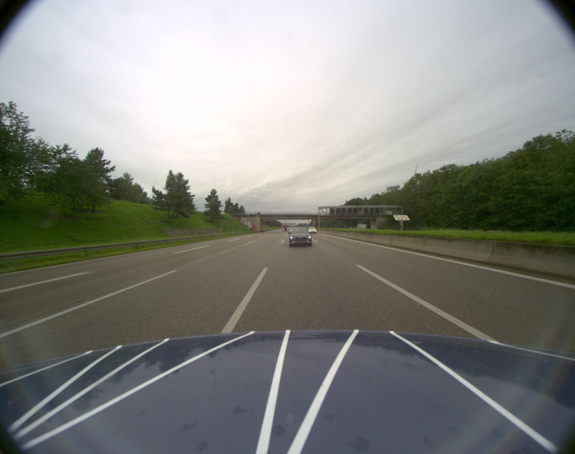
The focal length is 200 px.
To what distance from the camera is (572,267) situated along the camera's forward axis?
5.00m

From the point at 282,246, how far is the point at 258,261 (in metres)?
7.33

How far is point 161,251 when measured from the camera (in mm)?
16318

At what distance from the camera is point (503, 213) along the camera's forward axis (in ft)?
114

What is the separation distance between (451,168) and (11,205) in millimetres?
77997

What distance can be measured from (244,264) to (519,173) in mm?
47444

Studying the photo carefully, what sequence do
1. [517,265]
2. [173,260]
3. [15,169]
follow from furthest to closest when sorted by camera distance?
[15,169]
[173,260]
[517,265]

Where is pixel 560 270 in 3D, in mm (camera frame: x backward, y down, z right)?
(-5229, 1069, 7041)

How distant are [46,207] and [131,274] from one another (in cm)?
2369

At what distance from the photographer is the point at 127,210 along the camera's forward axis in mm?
36045

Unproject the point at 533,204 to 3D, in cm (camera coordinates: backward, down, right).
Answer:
(-3010, -365, 3654)

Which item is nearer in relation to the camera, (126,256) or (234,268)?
(234,268)

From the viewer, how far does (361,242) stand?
19.2 meters

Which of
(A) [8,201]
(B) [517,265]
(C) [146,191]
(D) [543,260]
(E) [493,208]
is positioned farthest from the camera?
(C) [146,191]

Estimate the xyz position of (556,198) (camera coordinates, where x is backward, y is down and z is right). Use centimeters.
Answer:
(-2873, -440, 3816)

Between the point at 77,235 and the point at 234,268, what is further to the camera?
the point at 77,235

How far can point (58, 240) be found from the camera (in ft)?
65.0

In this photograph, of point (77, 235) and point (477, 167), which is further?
point (477, 167)

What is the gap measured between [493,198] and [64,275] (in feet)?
172

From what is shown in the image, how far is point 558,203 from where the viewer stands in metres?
27.0

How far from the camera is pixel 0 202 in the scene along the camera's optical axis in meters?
20.7

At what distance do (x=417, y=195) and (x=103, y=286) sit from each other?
250ft

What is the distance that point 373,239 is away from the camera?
1708cm
